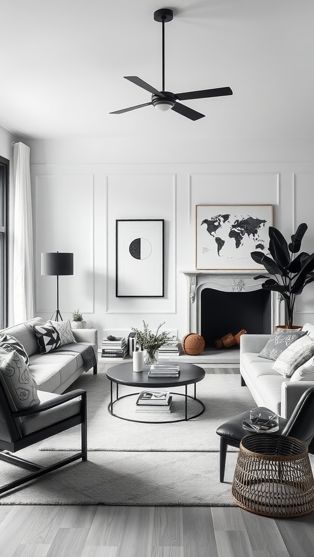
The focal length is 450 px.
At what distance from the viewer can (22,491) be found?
8.76ft

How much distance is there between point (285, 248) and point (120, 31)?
343 cm

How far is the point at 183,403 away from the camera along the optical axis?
4297 millimetres

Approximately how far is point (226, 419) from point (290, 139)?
13.7 feet

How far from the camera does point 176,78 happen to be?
4.25m

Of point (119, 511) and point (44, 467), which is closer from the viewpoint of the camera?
point (119, 511)

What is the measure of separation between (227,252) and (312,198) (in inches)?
55.5

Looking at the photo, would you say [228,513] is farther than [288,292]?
No

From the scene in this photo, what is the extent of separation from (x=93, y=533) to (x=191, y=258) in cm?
455

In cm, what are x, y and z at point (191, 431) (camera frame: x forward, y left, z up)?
(363, -28, -123)

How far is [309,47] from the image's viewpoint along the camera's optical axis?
361cm

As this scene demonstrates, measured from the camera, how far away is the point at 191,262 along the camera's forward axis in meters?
6.47

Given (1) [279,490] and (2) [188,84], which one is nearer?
(1) [279,490]

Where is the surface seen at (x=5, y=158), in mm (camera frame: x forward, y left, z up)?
(5848, 1959, 1551)

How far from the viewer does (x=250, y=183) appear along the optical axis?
6.39 m

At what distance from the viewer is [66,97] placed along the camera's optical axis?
4.79 metres

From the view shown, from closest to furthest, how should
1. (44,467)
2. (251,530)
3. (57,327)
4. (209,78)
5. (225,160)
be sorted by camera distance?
(251,530) < (44,467) < (209,78) < (57,327) < (225,160)

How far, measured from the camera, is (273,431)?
2.65 metres

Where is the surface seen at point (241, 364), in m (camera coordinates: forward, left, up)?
(4.91, -0.91, -0.93)

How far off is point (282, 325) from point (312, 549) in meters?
4.09

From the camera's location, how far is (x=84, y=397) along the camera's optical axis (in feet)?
9.94

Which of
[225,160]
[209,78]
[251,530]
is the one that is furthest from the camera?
[225,160]

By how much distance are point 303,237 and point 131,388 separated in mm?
3304
